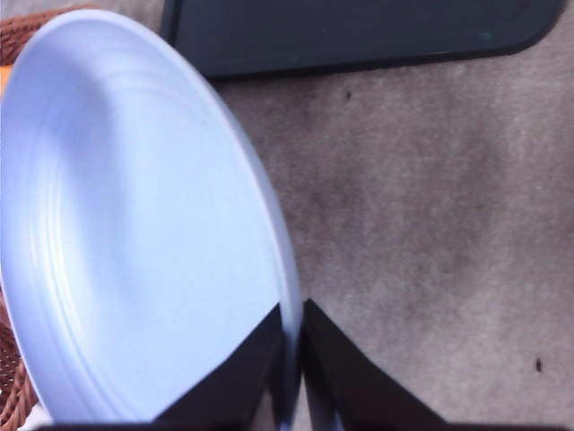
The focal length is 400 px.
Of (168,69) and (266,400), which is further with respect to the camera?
(168,69)

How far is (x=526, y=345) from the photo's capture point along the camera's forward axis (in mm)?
177

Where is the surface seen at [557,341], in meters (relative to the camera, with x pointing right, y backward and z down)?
(0.111, -0.171, 0.054)

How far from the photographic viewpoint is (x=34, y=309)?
8.29 inches

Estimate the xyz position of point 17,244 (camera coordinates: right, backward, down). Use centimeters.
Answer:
(-14.4, -21.2, 1.6)

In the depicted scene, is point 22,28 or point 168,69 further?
point 22,28

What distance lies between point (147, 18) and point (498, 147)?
292 millimetres

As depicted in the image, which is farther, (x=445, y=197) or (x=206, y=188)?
(x=445, y=197)

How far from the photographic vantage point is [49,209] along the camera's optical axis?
0.692 ft

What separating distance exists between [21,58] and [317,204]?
0.506ft

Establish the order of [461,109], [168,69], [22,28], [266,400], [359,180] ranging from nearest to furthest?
[266,400] < [168,69] < [461,109] < [359,180] < [22,28]

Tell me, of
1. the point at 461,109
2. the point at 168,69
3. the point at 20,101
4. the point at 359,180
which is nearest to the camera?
the point at 168,69

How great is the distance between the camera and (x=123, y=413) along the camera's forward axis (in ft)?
0.613

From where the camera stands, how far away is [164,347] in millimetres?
177

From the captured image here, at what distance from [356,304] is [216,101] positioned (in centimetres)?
14.9

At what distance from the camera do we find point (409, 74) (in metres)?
0.220

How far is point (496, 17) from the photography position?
0.197 meters

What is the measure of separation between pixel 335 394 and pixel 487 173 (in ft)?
0.513

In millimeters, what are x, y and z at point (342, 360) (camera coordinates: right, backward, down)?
(10, -86, 31)

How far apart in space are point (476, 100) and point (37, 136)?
8.39 inches

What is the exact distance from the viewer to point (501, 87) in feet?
0.643

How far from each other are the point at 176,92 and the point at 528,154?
155mm

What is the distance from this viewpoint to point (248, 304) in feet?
0.451
